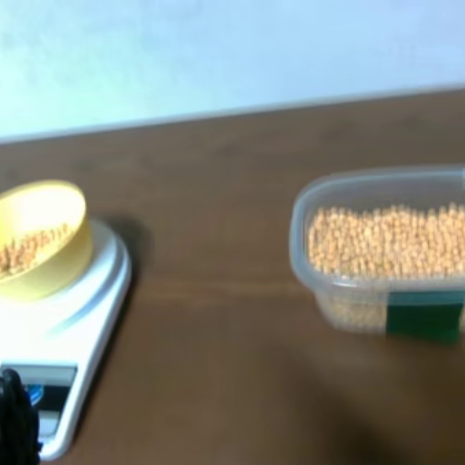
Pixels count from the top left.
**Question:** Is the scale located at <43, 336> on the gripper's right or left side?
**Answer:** Left for the scale located at <43, 336>.

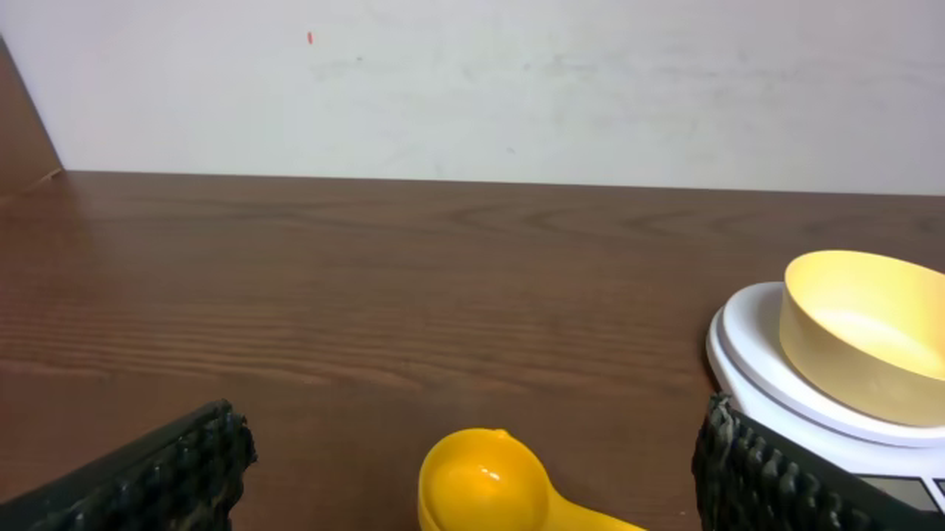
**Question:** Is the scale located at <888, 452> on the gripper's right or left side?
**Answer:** Right for the scale located at <888, 452>.

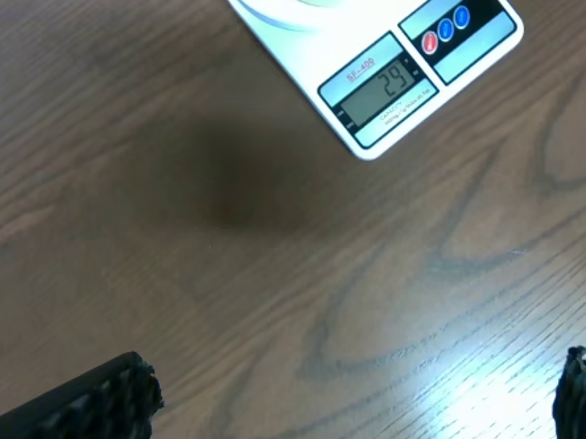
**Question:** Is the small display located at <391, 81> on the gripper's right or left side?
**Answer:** Right for the small display located at <391, 81>.

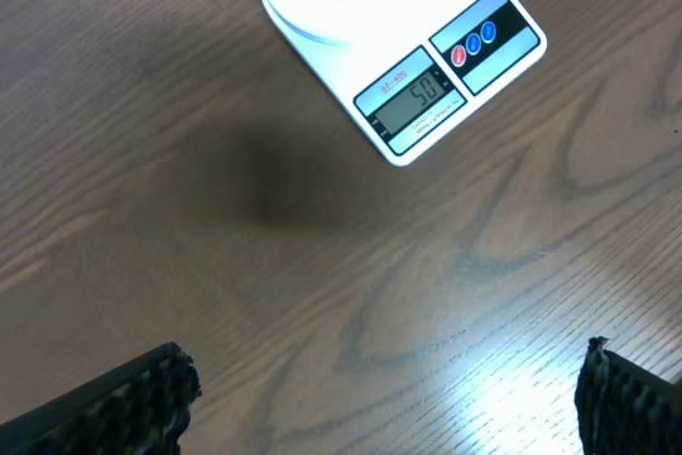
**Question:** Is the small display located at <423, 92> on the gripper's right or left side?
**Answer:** Right for the small display located at <423, 92>.

